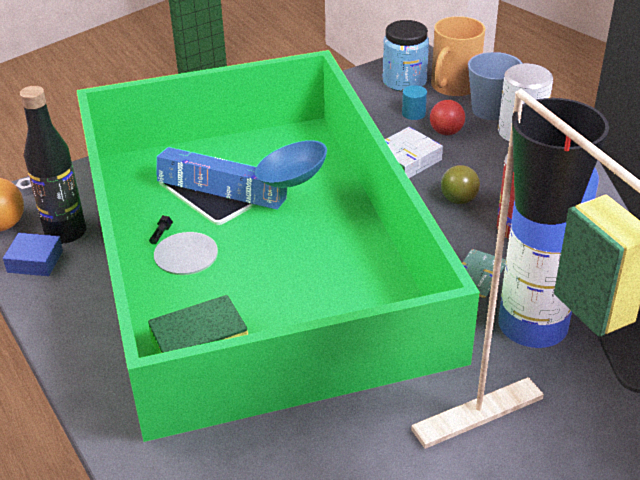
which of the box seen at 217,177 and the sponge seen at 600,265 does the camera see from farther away the box
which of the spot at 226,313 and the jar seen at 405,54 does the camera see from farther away the jar seen at 405,54
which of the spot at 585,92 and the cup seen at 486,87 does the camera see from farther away the spot at 585,92
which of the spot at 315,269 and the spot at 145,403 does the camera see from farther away the spot at 315,269
